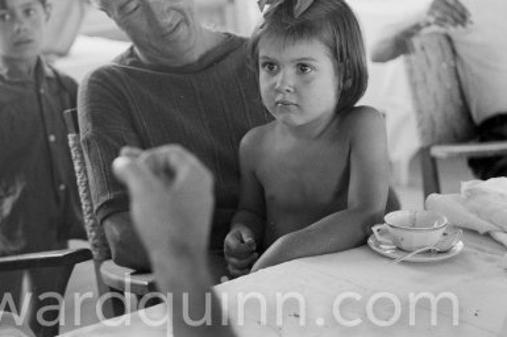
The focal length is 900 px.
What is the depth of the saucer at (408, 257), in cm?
163.9
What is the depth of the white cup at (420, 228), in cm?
166.8
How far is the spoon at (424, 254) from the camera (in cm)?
163.1
